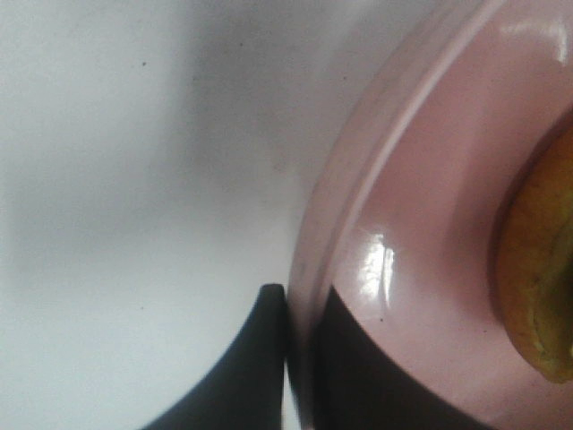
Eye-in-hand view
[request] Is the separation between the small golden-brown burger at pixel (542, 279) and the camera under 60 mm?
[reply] no
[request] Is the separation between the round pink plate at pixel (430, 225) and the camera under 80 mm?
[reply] no
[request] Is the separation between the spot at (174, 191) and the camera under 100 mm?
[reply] no
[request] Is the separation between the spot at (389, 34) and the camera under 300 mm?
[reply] yes
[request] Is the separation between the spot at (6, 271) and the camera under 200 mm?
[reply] yes
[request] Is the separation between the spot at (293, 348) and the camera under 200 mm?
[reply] yes
